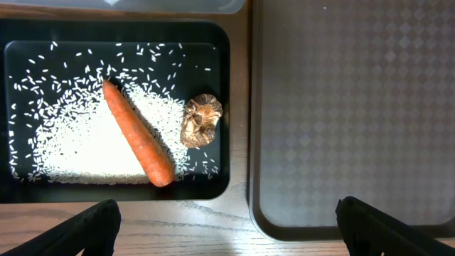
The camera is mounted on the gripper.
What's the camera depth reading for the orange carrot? 251 mm.
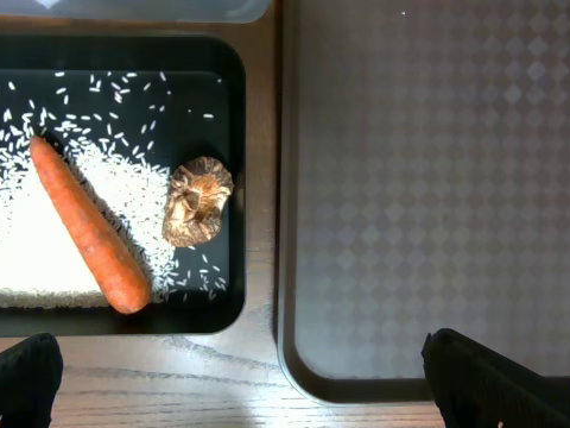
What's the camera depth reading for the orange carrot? 253 mm.
